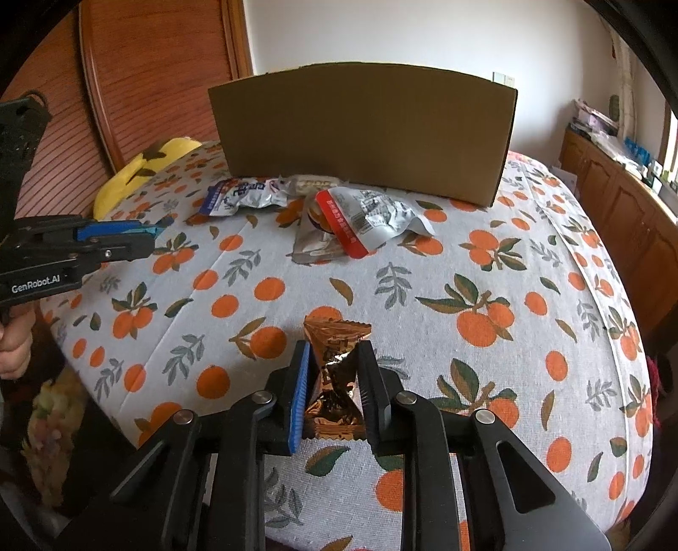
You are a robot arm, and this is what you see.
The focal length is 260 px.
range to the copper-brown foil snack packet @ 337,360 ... 10.7 centimeters.
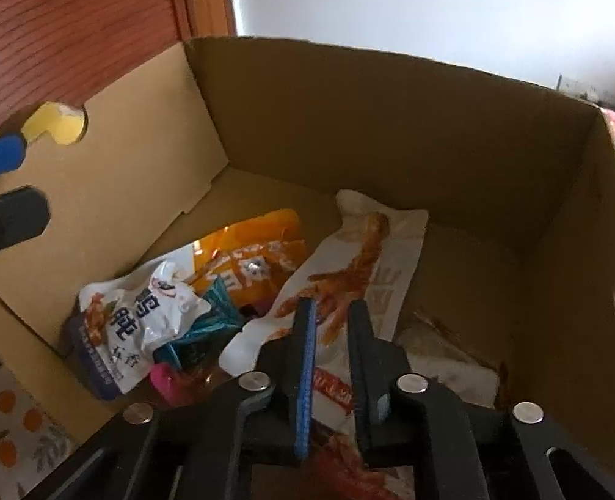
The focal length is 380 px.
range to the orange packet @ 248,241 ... 24.9 centimeters.
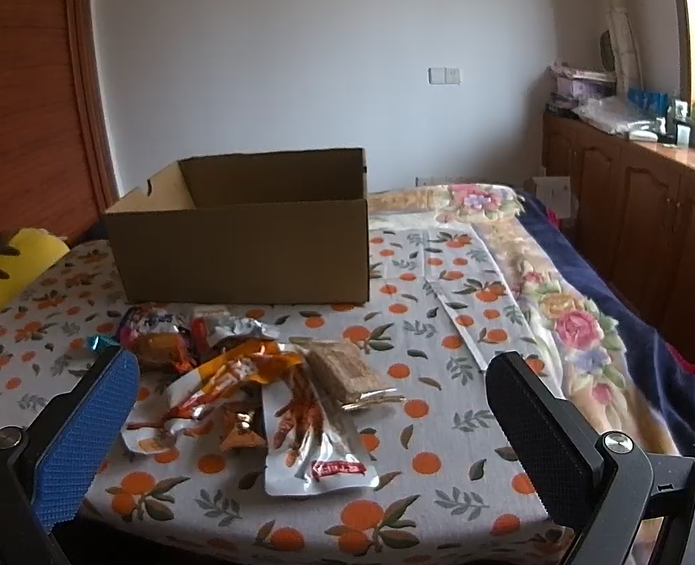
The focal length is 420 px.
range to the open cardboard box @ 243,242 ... 42.8 centimeters.
